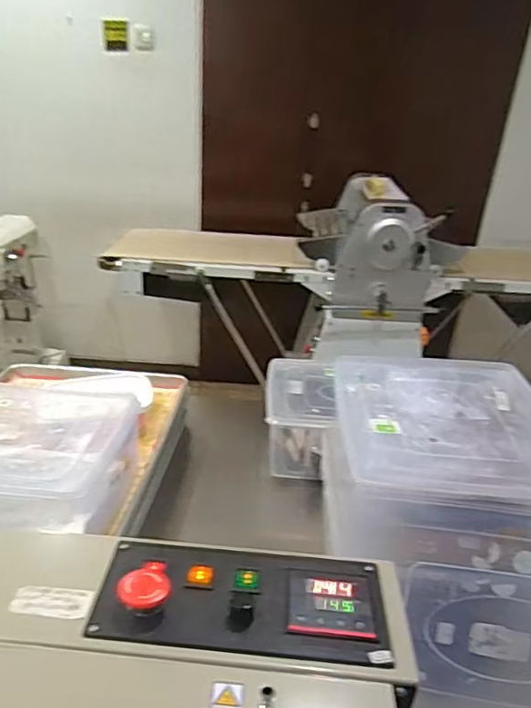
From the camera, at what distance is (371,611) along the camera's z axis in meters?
0.444

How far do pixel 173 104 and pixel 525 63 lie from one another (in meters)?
1.377

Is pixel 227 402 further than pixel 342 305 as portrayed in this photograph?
No

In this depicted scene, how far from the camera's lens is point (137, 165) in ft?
9.212

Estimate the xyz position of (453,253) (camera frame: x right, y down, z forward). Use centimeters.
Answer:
(62.3, -31.1, 212.4)

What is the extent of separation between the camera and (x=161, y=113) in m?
2.734

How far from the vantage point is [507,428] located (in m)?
0.792

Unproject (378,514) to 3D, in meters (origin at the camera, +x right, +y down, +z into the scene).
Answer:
(0.129, 0.185, 0.654)

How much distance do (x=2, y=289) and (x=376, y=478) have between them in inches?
88.15

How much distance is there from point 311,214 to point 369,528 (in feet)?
6.494

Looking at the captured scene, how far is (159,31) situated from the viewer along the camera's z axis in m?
2.624

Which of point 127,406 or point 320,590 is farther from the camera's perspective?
point 127,406

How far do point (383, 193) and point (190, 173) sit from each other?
88.8cm

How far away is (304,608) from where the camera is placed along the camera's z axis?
0.440 meters

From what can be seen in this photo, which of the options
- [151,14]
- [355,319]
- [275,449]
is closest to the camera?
[275,449]

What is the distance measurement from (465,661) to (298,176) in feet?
7.893

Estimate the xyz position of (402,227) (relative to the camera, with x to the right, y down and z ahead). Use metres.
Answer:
(0.422, -0.372, 1.982)

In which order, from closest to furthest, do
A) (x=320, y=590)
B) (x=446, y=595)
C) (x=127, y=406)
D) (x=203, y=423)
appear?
(x=320, y=590) < (x=446, y=595) < (x=127, y=406) < (x=203, y=423)

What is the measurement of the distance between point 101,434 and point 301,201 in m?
2.080

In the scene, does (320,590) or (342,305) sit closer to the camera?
(320,590)

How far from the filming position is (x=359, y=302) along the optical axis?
2086 mm

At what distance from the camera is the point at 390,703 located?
0.371 metres

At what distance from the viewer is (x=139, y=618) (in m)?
0.419
